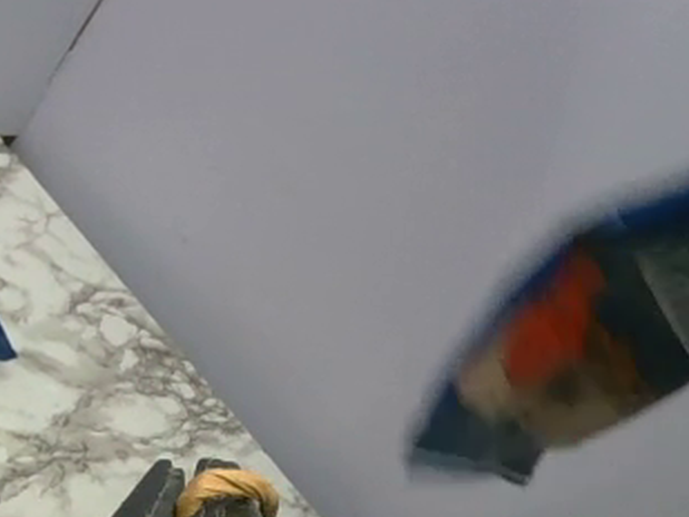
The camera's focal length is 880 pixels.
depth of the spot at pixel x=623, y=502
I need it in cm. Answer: 83.2
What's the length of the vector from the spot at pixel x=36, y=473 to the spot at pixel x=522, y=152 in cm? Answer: 52.0
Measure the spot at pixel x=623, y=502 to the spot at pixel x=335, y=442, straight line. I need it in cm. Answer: 29.2
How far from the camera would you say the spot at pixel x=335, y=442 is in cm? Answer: 93.8
